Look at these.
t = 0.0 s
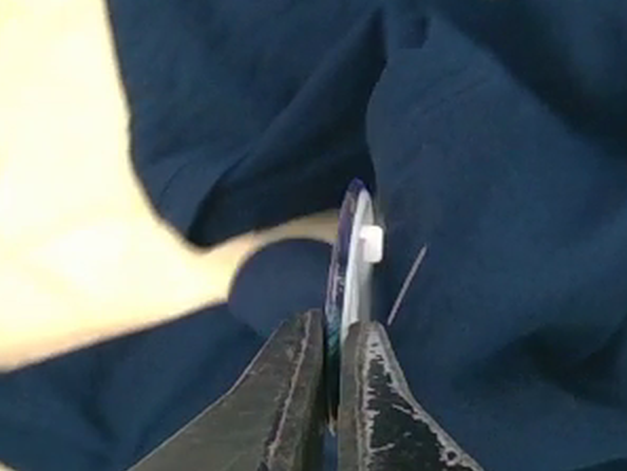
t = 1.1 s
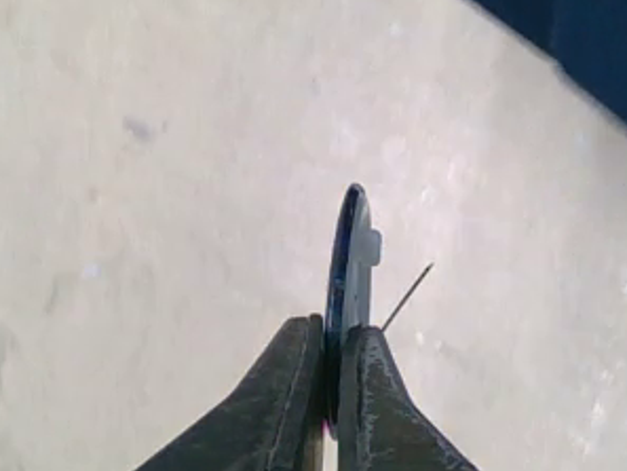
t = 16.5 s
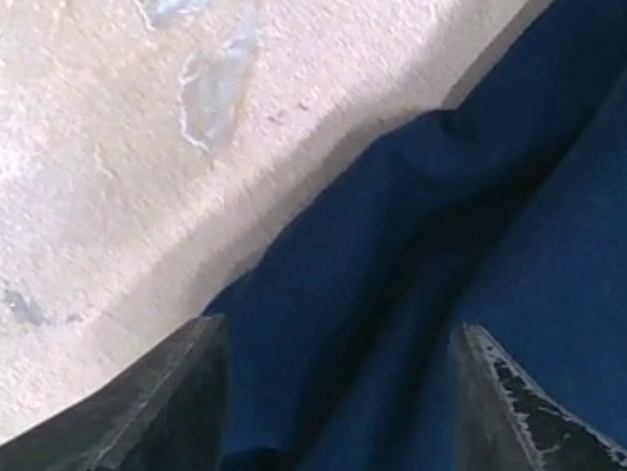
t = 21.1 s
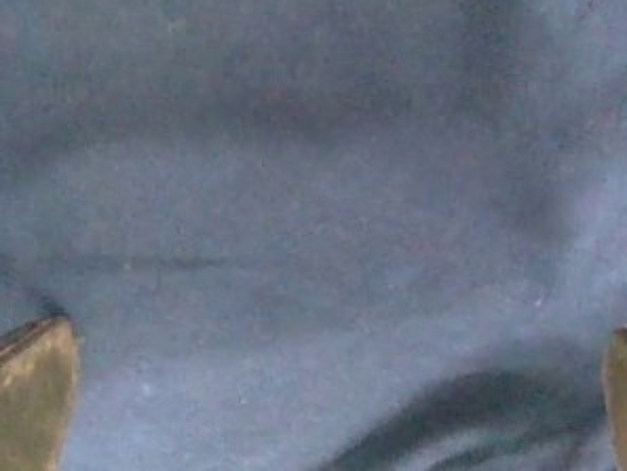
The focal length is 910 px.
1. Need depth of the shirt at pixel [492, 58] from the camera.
0.139 metres
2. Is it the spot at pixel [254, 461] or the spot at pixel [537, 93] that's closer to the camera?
the spot at pixel [537, 93]
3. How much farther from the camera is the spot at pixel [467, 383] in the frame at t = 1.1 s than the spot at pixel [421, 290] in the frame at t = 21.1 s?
0.093 metres
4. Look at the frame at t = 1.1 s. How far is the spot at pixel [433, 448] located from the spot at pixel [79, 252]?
0.239 metres
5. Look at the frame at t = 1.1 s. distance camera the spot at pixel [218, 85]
0.275 metres
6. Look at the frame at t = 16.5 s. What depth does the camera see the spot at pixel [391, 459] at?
0.199 metres
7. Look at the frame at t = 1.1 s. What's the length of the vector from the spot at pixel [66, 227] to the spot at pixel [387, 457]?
0.242 metres
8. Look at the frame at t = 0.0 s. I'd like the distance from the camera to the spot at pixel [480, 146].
0.246 metres
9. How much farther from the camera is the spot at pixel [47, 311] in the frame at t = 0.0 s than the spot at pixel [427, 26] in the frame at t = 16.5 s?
0.107 metres
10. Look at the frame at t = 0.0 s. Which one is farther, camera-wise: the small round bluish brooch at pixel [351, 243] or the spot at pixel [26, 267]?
the spot at pixel [26, 267]
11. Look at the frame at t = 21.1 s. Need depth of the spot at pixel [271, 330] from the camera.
0.170 metres
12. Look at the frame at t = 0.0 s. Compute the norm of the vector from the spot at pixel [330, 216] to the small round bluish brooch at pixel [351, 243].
0.151 metres
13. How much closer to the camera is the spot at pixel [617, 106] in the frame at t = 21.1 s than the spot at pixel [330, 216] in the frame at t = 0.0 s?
0.153 metres
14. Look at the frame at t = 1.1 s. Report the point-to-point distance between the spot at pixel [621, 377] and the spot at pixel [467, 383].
0.044 metres
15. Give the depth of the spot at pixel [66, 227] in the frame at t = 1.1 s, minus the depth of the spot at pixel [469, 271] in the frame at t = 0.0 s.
0.076 metres
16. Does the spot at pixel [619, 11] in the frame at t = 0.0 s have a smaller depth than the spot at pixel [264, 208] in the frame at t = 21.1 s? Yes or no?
no
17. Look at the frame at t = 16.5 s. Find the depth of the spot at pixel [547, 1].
0.198 metres
